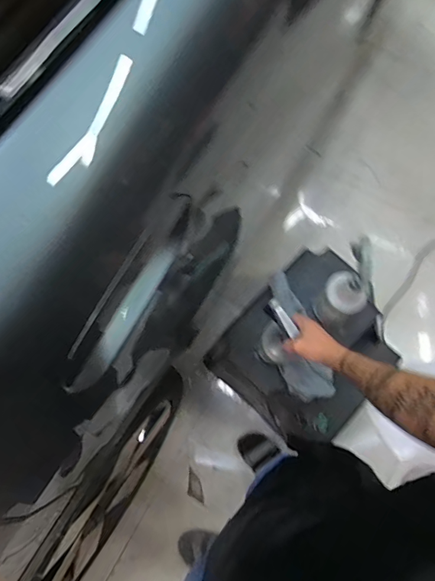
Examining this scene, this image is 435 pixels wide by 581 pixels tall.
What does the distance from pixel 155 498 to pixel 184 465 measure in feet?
0.429

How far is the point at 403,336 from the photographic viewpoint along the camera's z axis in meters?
1.557

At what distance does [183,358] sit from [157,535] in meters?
0.534

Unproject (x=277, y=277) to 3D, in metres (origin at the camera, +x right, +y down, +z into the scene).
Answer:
(0.150, -0.032, 1.054)

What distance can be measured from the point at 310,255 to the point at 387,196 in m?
0.690

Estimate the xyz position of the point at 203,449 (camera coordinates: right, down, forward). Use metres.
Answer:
(-0.045, 0.516, 1.363)

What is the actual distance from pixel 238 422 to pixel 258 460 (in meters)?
0.130

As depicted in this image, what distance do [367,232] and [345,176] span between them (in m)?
0.256

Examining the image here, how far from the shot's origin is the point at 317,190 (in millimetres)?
1721

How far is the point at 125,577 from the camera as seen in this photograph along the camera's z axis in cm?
122.9

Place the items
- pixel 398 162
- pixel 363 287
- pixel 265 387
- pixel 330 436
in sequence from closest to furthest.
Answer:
pixel 363 287 → pixel 265 387 → pixel 330 436 → pixel 398 162

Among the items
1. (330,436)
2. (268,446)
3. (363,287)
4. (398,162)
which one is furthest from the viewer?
(398,162)

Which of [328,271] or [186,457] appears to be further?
[186,457]

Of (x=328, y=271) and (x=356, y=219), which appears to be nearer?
(x=328, y=271)

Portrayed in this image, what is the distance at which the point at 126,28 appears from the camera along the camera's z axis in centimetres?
193.8

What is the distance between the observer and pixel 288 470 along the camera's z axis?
0.512 m

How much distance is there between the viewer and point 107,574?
1.264 meters

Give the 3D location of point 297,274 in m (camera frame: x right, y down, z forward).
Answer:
(0.205, -0.042, 1.078)

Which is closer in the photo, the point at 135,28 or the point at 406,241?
the point at 406,241

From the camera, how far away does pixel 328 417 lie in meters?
1.200

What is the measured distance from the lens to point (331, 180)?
1.602 metres

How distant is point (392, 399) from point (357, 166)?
123.0cm

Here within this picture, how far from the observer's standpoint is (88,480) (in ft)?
3.539
